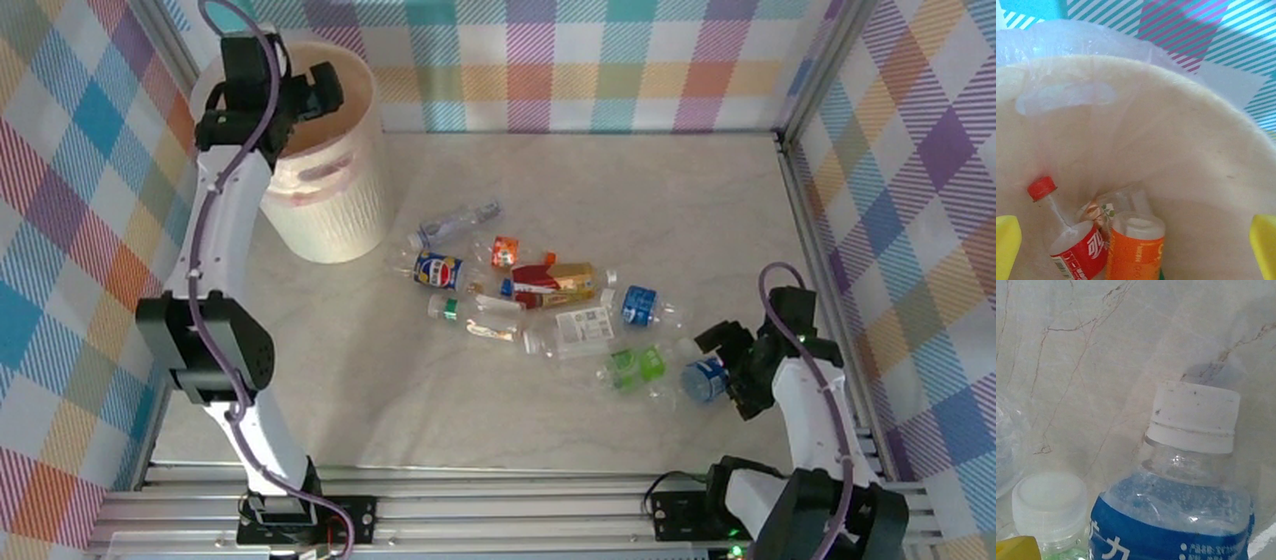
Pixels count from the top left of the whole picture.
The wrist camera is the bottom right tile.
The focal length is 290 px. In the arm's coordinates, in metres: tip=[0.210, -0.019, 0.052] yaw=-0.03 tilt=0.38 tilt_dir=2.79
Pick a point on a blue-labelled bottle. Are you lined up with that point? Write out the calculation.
Blue-labelled bottle: pixel (1172, 553)
Where the gripper would land: (1166, 549)
Gap right in the image ≈ 0.006 m
Gap up in the image ≈ 0.008 m
Image right, in the arm's axes = (cos(yaw), sin(yaw)) = (cos(-0.03), sin(-0.03)) = (1.000, -0.030)
Image up, in the arm's axes = (-sin(yaw), cos(yaw)) = (0.030, 1.000)
Move = gap right × image right + gap up × image up = 0.006 × (1.000, -0.030) + 0.008 × (0.030, 1.000) = (0.006, 0.008) m
Target = tip + move = (0.210, -0.019) + (0.006, 0.008) = (0.216, -0.011) m
Distance to move = √(0.006² + 0.008²) = 0.010 m
Lined up (within 0.02 m)? 0.010 < 0.02, so yes
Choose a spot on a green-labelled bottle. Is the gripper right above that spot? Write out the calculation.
Green-labelled bottle: pixel (1050, 502)
Where the gripper would land: (1166, 549)
Gap right in the image ≈ -0.056 m
Gap up in the image ≈ 0.000 m
Image right, in the arm's axes = (cos(yaw), sin(yaw)) = (cos(-0.03), sin(-0.03)) = (1.000, -0.030)
Image up, in the arm's axes = (-sin(yaw), cos(yaw)) = (0.030, 1.000)
Move = gap right × image right + gap up × image up = -0.056 × (1.000, -0.030) + 0.000 × (0.030, 1.000) = (-0.056, 0.002) m
Target = tip + move = (0.210, -0.019) + (-0.056, 0.002) = (0.154, -0.017) m
Distance to move = √((-0.056)² + 0.002²) = 0.056 m
Lined up (within 0.02 m)? 0.056 ≥ 0.02, so no
